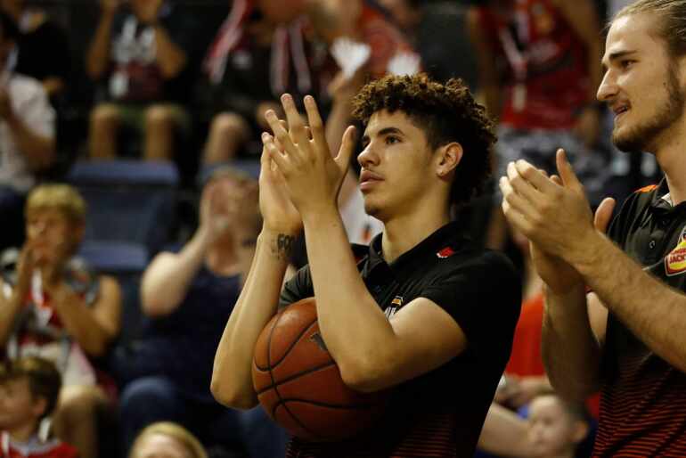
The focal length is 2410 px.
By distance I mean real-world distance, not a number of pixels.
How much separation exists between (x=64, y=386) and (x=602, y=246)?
6364mm

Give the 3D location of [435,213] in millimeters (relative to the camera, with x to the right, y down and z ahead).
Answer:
(243, -41, 6344)

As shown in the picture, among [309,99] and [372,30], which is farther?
[372,30]

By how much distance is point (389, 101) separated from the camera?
6.43 metres

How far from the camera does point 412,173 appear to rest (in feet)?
20.6

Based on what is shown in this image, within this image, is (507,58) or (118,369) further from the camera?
(507,58)

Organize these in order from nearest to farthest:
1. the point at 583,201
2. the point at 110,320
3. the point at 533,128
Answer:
the point at 583,201, the point at 110,320, the point at 533,128

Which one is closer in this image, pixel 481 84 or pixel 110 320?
pixel 110 320

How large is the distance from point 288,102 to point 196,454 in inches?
148

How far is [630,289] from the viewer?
5246 millimetres

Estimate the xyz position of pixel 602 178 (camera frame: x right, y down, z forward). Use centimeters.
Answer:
(146, -28, 1355)

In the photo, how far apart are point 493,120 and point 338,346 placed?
4.62 ft

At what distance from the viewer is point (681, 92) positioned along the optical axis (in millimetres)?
5777

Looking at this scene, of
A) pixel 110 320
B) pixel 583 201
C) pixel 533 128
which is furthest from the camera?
pixel 533 128

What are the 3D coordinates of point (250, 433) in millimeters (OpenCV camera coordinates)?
(-398, 883, 10414)

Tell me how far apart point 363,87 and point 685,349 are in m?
1.76

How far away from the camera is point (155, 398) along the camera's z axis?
10766 millimetres

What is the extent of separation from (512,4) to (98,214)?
9.77 feet

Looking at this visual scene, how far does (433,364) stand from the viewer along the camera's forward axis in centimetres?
567

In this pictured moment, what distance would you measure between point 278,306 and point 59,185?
6.31m

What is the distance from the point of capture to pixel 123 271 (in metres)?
14.2

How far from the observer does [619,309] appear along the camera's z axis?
17.3 feet

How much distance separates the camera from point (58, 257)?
11.8m
